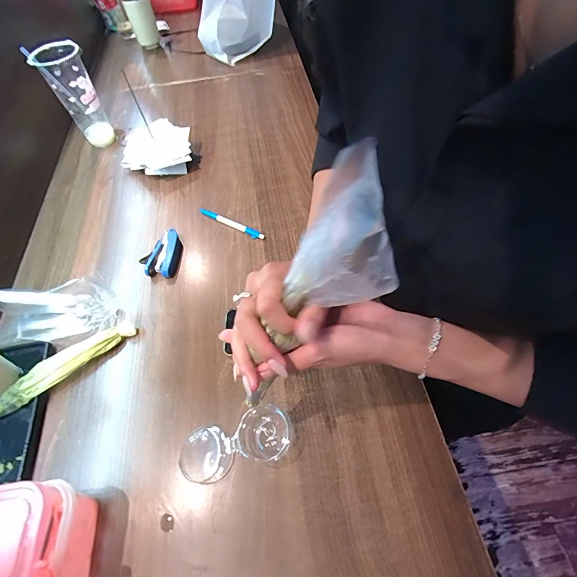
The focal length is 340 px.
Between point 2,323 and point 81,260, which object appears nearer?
point 2,323

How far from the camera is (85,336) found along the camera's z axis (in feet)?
1.555

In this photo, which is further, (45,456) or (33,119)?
(33,119)

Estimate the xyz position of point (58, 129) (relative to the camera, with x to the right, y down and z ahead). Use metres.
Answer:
(-0.486, -0.336, 0.707)

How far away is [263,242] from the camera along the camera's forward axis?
570 mm

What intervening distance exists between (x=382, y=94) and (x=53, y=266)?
0.576 m

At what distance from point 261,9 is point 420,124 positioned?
0.940 metres

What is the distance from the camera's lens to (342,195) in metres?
0.238

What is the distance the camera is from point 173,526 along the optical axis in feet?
1.180

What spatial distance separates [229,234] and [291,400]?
1.012ft

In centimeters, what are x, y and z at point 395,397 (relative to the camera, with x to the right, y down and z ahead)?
(13.4, 13.6, 41.9)

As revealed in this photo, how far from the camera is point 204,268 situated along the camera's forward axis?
0.546 m

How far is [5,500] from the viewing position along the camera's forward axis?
12.05 inches

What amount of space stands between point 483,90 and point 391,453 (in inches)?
14.24

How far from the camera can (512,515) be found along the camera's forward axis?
1022mm

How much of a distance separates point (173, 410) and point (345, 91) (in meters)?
0.403

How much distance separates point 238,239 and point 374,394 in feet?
1.091

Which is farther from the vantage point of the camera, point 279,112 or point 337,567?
point 279,112

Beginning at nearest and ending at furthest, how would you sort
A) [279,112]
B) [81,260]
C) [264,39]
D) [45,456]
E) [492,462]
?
[45,456] < [81,260] < [279,112] < [264,39] < [492,462]

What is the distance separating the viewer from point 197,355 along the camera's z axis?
0.465 metres

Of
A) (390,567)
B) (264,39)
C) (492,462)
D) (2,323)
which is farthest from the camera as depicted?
(492,462)

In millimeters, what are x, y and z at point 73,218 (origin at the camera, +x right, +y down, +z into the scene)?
(-411, -133, 640)

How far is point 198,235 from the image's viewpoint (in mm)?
593
